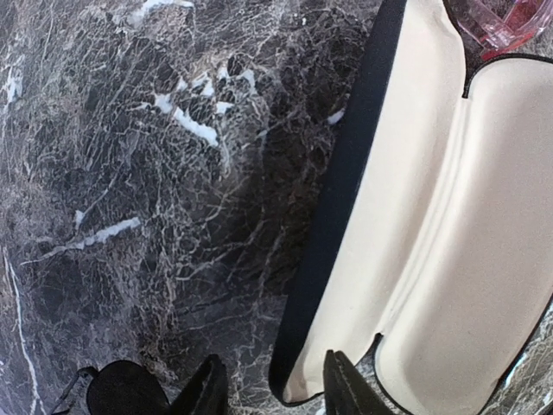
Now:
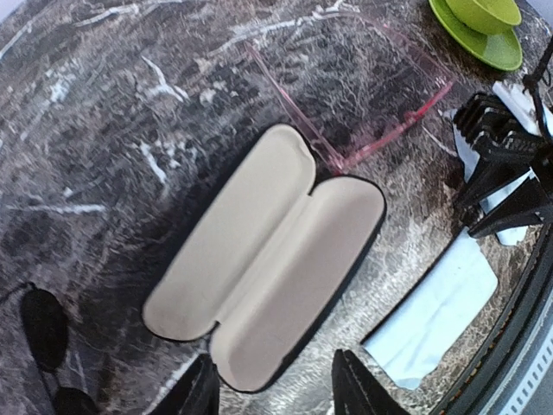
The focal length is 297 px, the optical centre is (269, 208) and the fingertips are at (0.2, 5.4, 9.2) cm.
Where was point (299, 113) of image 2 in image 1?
out of view
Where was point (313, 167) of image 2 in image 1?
[461, 49]
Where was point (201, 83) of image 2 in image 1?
out of view
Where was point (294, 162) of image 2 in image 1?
[431, 46]
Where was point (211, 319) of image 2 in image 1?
[370, 335]
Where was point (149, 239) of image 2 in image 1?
[228, 245]
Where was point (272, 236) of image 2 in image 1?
[437, 174]
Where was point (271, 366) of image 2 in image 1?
[477, 381]
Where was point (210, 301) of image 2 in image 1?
[360, 308]
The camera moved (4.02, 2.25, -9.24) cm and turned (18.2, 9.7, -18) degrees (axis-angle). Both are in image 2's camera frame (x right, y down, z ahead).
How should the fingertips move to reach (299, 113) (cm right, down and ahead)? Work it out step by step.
Same point in image 1: out of view, so can't triangulate
Depth by eye ≈ 23.2 cm
Right of the camera ≈ 2.5 cm
Down from the camera ≈ -7.7 cm
From the fingertips = (right, down, depth) - fingertips = (2.5, -7.7, 23.2) - (0.2, 5.4, 9.2) = (2.3, -13.1, 14.0) cm
Between the fingers? no
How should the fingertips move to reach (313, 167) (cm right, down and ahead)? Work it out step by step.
Same point in image 1: (461, 49)
Lens distortion: too large to triangulate
Depth by eye ≈ 20.7 cm
Right of the camera = (x - centre x) · depth / focal length = (313 - 269) · 20.7 / 297 = 3.1 cm
Down from the camera = (y - centre y) · depth / focal length = (167 - 208) · 20.7 / 297 = -2.9 cm
From the fingertips = (right, down, depth) - fingertips = (3.1, -2.9, 20.7) - (0.2, 5.4, 9.2) = (2.9, -8.3, 11.5) cm
Between the fingers? no
